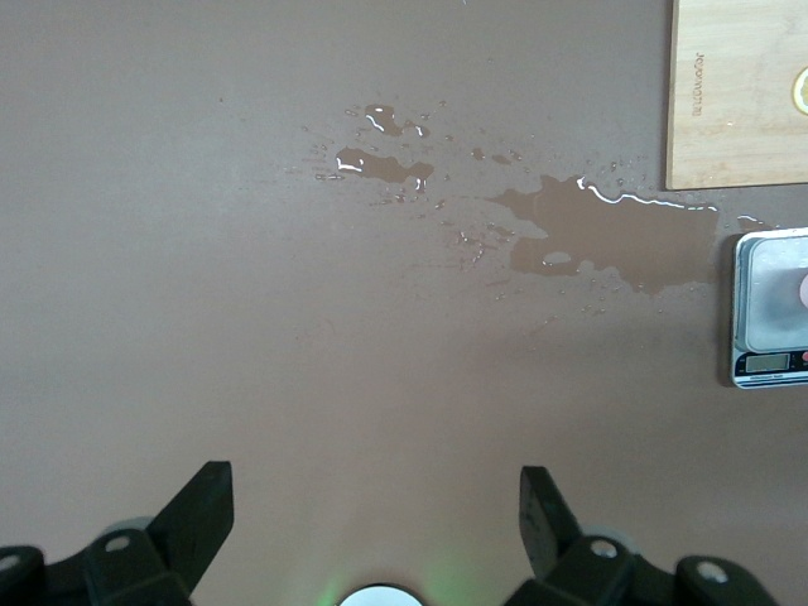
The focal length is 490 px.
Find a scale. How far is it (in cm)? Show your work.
Pixel: (770, 289)
Opposite edges: (769, 231), (769, 386)
Apparent span = 386 - 231 = 155 px
Actual span ≈ 20.4 cm
Distance from the camera = focal length · actual span / apparent span = 490 · 20.4 / 155 = 64.5 cm
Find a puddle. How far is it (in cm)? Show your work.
Pixel: (357, 163)
Opposite edges: (336, 155), (426, 178)
Apparent span = √((426 - 336)² + (178 - 155)²) = 93 px
Actual span ≈ 11.6 cm
Distance from the camera = focal length · actual span / apparent span = 490 · 11.6 / 93 = 61.1 cm
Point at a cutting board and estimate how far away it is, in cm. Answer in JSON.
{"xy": [739, 51], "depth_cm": 56.8}
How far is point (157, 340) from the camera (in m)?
0.655
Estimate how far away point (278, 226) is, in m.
0.625
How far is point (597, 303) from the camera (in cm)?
63.9
